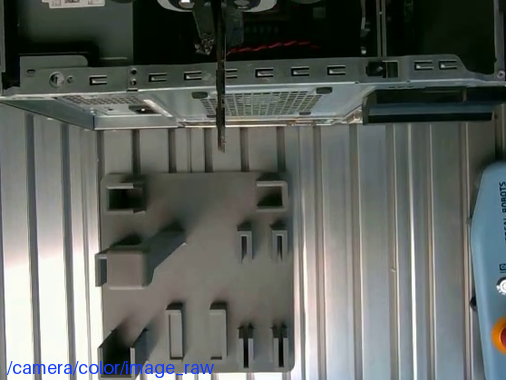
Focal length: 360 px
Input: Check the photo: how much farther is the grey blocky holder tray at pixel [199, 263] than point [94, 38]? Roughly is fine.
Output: Approx. 16 cm.
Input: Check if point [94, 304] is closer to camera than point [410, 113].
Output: No.
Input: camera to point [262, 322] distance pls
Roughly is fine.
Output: Approx. 39 cm.
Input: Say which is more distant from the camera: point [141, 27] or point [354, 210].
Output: Point [354, 210].
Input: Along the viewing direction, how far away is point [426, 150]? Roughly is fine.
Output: Approx. 39 cm.
